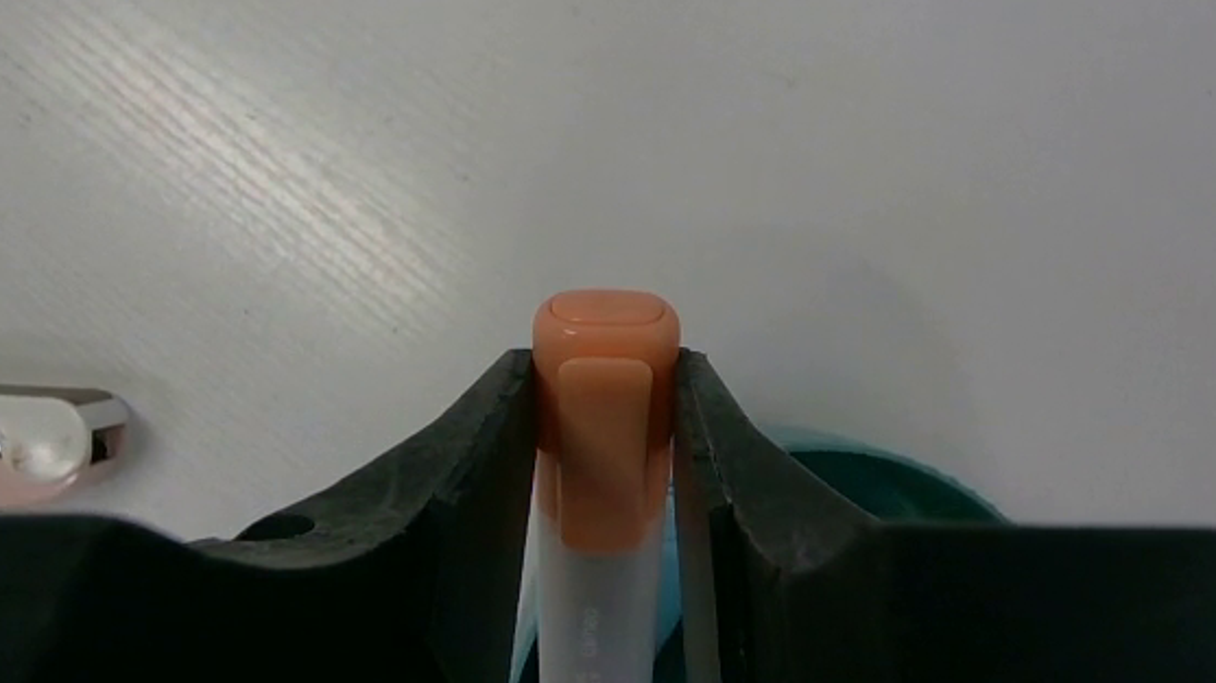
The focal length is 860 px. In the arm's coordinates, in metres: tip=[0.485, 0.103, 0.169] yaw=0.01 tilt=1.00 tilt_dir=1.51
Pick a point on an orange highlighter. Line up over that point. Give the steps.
Orange highlighter: pixel (605, 343)
Spot straight below the gripper: (603, 372)
Gap right in the image ≈ -0.001 m
Gap up in the image ≈ 0.004 m
Image right, in the arm's axes = (cos(yaw), sin(yaw)) = (cos(0.01), sin(0.01)) = (1.000, 0.010)
Image up, in the arm's axes = (-sin(yaw), cos(yaw)) = (-0.010, 1.000)
Move = gap right × image right + gap up × image up = -0.001 × (1.000, 0.010) + 0.004 × (-0.010, 1.000) = (-0.001, 0.004) m
Goal = tip + move = (0.485, 0.103) + (-0.001, 0.004) = (0.484, 0.107) m
Distance to move = √((-0.001)² + 0.004²) = 0.004 m
Already lined up (within 0.02 m)? 0.004 < 0.02, so yes
